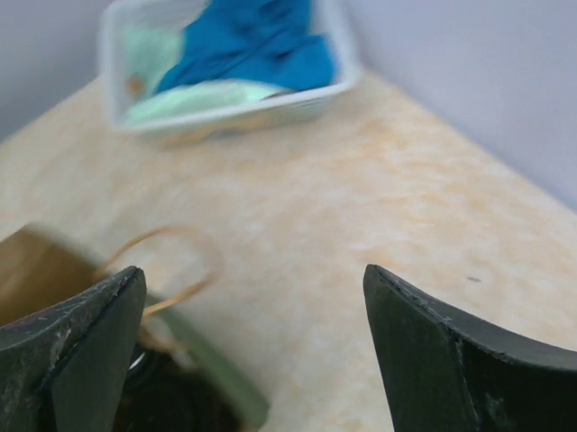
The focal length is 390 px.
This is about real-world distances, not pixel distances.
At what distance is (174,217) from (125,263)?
3.69 inches

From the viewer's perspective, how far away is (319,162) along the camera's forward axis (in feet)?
1.971

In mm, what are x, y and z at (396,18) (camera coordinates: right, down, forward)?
(157, -289, 578)

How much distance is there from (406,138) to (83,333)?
595mm

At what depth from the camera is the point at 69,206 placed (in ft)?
1.870

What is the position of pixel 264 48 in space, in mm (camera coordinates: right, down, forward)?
(-38, -259, 598)

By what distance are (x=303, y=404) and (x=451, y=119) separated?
0.476m

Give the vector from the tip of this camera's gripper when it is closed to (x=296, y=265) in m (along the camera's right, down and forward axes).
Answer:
(0.022, 0.047, 0.386)

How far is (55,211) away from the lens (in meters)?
0.566

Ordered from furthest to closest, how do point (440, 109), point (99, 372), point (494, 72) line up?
point (440, 109) > point (494, 72) > point (99, 372)

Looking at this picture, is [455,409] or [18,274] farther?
[18,274]

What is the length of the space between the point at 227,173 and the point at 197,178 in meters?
0.046

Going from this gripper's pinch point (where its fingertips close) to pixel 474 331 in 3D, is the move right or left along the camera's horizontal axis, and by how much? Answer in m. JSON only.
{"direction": "right", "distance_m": 0.054}

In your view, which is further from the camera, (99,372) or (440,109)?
(440,109)

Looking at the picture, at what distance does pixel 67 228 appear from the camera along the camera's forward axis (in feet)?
1.825

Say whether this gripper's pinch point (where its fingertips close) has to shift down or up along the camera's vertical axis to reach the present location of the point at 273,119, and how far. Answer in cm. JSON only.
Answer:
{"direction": "up", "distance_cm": 16.7}

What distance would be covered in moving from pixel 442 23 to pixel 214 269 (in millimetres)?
453

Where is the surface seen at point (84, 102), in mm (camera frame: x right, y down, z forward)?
(-354, -197, 651)

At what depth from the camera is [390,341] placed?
0.392 feet

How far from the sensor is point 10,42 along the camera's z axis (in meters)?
0.581

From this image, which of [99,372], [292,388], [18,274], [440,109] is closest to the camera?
[99,372]

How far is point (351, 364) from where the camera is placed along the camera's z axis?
0.484m

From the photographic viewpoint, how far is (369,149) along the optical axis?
2.001 ft

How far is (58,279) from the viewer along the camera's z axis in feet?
0.906

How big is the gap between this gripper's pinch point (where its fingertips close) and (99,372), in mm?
64

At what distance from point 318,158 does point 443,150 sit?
191 mm

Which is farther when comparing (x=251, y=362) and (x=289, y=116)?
(x=289, y=116)
